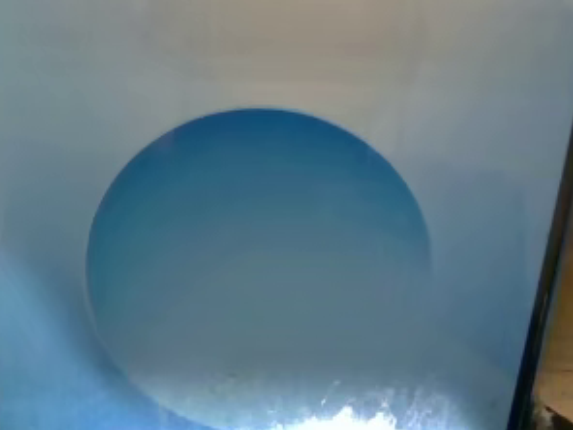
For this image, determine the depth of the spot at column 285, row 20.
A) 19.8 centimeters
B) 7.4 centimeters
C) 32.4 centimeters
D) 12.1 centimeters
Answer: B)
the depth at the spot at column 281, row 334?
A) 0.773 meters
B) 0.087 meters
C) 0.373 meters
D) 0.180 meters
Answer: B)
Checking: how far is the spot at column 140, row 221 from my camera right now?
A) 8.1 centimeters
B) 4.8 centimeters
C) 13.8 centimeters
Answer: A)
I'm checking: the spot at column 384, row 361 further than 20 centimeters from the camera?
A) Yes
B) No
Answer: B)
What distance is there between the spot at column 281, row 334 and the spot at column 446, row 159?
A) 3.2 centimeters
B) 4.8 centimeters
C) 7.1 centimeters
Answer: A)
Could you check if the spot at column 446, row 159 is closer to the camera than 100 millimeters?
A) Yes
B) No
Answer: A)
